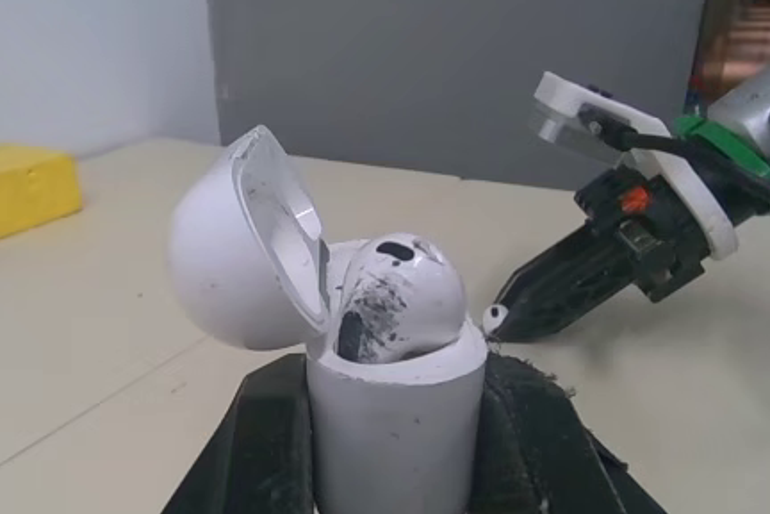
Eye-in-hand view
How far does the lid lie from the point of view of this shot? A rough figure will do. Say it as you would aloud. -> seven centimetres
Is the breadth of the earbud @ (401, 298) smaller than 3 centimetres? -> yes
